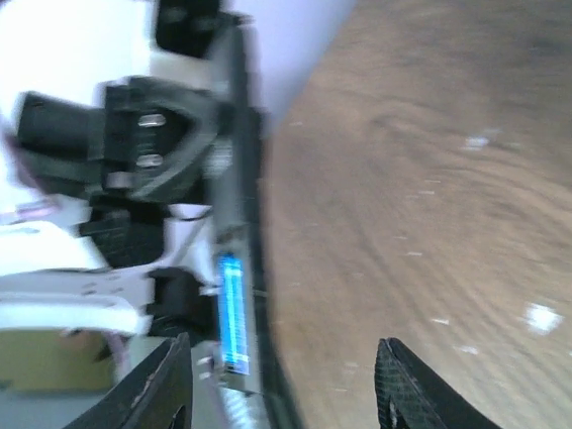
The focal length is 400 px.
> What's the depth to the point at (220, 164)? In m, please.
0.167m
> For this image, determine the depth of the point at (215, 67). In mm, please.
183mm
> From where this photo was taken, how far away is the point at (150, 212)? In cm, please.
33.1cm
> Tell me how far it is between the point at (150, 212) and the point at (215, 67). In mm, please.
181mm
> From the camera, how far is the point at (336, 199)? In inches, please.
19.4in
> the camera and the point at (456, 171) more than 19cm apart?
yes
